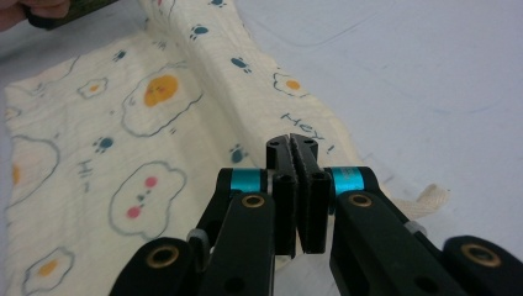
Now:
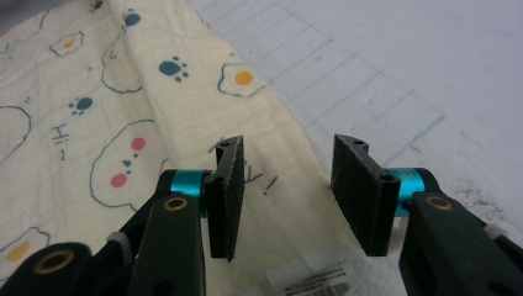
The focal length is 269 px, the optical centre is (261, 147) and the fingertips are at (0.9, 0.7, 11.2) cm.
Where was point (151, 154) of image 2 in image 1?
[161, 192]
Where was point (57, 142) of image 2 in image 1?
[82, 175]
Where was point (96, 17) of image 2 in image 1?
[119, 67]
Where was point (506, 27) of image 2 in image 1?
[444, 108]
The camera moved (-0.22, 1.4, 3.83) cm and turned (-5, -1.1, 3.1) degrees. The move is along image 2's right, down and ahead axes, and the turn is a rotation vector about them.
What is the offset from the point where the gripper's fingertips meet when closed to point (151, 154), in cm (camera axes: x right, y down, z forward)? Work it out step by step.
In image 1: (161, 192)
Lens distortion: small
Without the rotation = (161, 192) rotated by (5, 1.1, -3.1) degrees = (170, 173)
Parallax in x = 170 - 151 = 19 px
Pixels from centre = 170 - 261 = -91 px
Depth = (focal length * move right - pixels from centre * move ahead) / parallax = (269 * (-0.22) - (-91) * 3.83) / 19 = (-59.18 - (-348.53)) / 19 = 289.35 / 19 = 15.2 cm
Right of the camera = (x - centre x) * depth / focal length = (151 - 261) * 15.2 / 269 = -6.2 cm
Down from the camera = (y - centre y) * depth / focal length = (154 - 147) * 15.2 / 269 = 0.4 cm
Offset = (right, down, depth) - fingertips = (-6.2, 0.4, 15.2) - (0.9, 0.7, 11.2) = (-7.1, -0.3, 4.0) cm
Would closing now pinch that exact spot? no
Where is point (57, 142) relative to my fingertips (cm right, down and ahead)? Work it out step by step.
In image 1: (82, 175)
Lens distortion: small
Without the rotation = (82, 175) rotated by (5, 1.1, -3.1) degrees = (92, 161)
Parallax in x = 92 - 57 = 35 px
Pixels from centre = 92 - 261 = -169 px
Depth = (focal length * move right - pixels from centre * move ahead) / parallax = (269 * (-0.22) - (-169) * 3.83) / 35 = (-59.18 - (-647.27)) / 35 = 588.09 / 35 = 16.8 cm
Right of the camera: about -12.9 cm
Down from the camera: about -0.3 cm
Offset = (right, down, depth) - fingertips = (-12.9, -0.3, 16.8) - (0.9, 0.7, 11.2) = (-13.8, -1.0, 5.6) cm
Would closing now pinch that exact spot? no
